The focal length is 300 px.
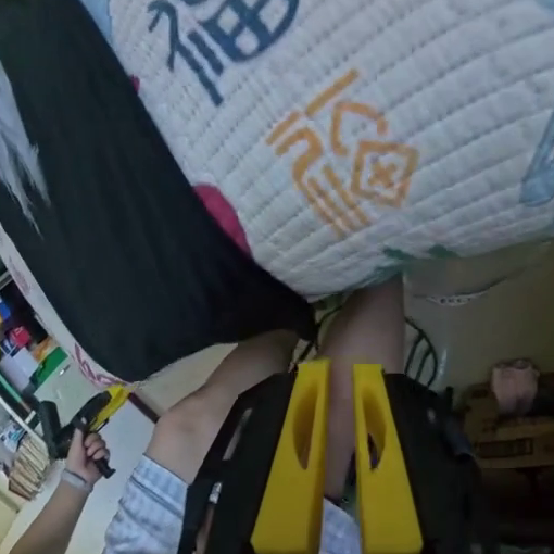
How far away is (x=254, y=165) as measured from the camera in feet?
0.51

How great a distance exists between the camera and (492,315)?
0.58m

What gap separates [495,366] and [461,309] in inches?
6.89

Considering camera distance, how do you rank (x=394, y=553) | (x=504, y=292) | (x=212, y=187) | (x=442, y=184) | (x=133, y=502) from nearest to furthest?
1. (x=394, y=553)
2. (x=442, y=184)
3. (x=212, y=187)
4. (x=133, y=502)
5. (x=504, y=292)

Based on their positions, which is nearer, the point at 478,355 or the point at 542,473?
the point at 542,473

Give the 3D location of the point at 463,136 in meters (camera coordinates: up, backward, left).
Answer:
(0.060, -0.102, -0.067)

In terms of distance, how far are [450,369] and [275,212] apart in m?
0.75

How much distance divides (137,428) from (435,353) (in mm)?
2711

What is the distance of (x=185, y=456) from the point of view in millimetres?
403

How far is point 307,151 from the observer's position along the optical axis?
0.14 meters

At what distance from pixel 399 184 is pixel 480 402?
74.2 centimetres

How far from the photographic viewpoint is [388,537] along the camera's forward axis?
44 millimetres

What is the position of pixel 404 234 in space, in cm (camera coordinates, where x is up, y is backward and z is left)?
(2.4, -14.6, -6.2)

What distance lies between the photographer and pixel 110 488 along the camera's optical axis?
6.740ft

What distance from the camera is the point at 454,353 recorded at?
26.53 inches

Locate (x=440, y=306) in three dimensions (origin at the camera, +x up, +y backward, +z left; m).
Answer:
(-0.055, -0.657, -0.383)

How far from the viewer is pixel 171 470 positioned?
38.6 centimetres

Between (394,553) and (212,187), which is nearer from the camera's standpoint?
(394,553)

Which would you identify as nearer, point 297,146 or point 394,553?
point 394,553

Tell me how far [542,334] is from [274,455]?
29.48 inches

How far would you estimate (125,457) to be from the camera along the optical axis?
7.452 ft

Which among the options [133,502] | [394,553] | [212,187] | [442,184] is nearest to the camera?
[394,553]
